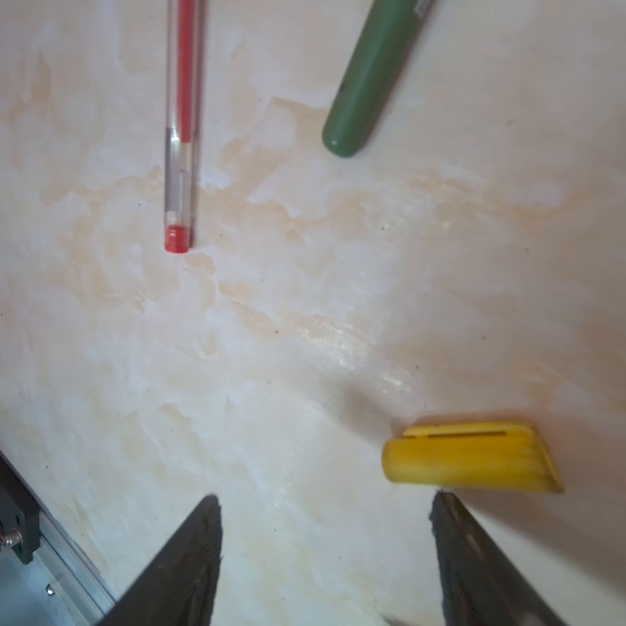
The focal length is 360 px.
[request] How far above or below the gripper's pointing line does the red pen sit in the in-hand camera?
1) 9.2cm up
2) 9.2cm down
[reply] 1) 9.2cm up
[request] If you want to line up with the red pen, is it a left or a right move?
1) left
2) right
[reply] 1) left
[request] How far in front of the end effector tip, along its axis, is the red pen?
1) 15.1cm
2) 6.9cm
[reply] 2) 6.9cm
